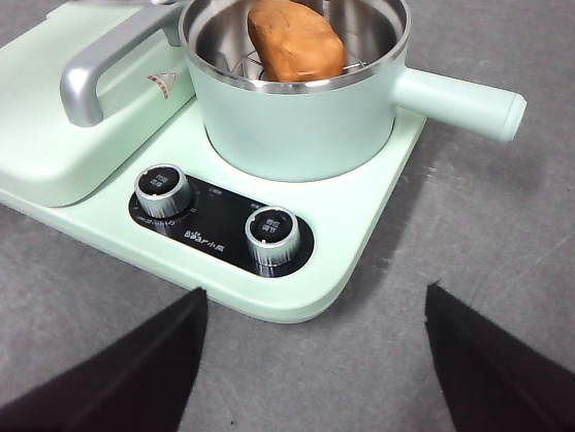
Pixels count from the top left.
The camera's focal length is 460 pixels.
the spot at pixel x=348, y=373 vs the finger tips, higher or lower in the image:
lower
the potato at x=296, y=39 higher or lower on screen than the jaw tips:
higher
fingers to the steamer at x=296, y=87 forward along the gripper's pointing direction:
174 mm
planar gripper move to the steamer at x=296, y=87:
11 mm left, 29 mm up
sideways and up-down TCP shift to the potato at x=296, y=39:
12 mm left, 53 mm up
